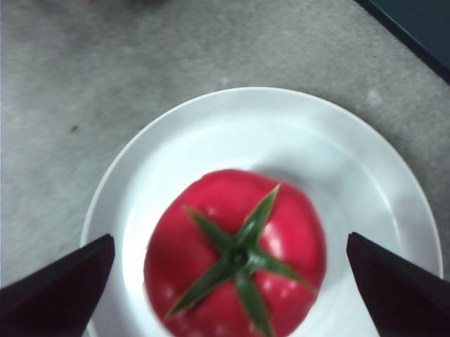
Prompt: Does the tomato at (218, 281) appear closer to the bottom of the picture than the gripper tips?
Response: Yes.

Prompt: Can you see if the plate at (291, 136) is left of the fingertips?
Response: No.

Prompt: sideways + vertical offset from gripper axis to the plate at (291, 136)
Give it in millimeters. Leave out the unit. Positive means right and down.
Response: (34, -23)

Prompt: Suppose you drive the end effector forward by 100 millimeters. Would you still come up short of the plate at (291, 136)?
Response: No.

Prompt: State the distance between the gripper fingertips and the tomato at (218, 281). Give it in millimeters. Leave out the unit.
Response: 15

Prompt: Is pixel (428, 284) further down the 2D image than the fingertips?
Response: Yes.

